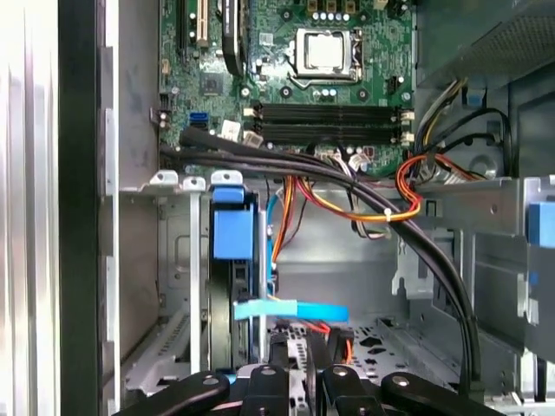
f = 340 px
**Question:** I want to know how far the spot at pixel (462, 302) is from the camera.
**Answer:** The depth is 22.2 cm.

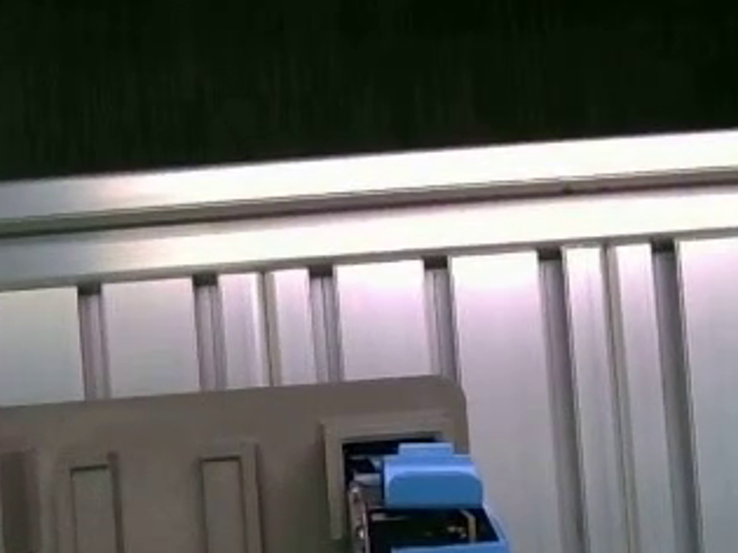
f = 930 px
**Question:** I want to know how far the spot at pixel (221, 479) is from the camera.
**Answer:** The depth is 29.6 cm.

